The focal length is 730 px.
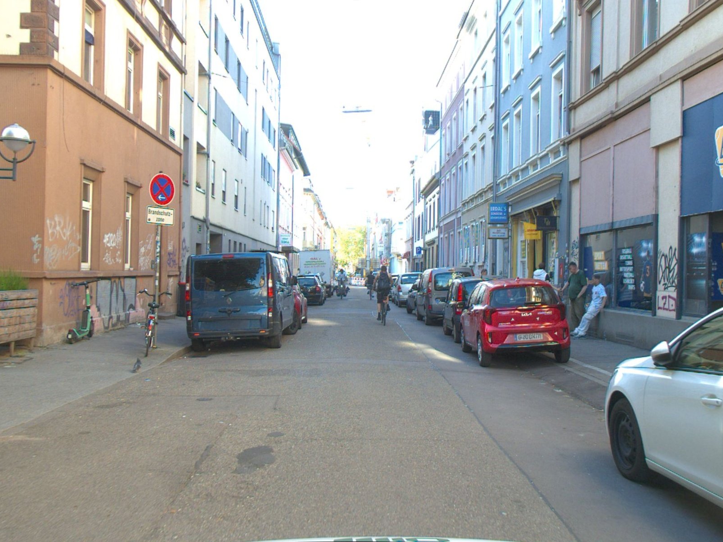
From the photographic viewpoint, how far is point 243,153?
37843 millimetres

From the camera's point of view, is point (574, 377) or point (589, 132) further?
point (589, 132)

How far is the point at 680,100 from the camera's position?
531 inches

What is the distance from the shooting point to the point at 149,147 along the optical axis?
66.1ft

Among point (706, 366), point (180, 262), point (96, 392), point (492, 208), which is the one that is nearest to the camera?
point (706, 366)

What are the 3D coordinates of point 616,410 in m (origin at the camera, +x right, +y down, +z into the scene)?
(2.13, 1.12, 6.15)

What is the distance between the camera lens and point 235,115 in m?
34.8

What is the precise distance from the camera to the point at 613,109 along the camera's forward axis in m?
16.6

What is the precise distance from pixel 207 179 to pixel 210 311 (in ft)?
48.0

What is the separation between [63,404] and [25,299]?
5.23 meters

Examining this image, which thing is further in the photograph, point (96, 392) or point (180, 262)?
point (180, 262)

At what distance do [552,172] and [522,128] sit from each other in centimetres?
468

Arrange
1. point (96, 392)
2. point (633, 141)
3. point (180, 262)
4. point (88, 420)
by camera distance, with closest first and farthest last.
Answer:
point (88, 420) < point (96, 392) < point (633, 141) < point (180, 262)

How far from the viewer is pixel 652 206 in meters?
14.8

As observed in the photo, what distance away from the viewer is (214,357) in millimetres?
13613

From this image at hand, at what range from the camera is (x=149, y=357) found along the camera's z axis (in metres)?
13.2

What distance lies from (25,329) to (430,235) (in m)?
47.0

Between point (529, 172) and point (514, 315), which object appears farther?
point (529, 172)

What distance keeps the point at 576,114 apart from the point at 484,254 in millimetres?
13988

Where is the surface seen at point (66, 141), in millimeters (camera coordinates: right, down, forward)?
(-5810, -2429, 14296)

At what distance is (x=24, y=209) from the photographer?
13423 millimetres

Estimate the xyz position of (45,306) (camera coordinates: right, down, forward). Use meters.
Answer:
(-5.87, 0.62, 13.49)

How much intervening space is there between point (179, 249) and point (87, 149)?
849 cm
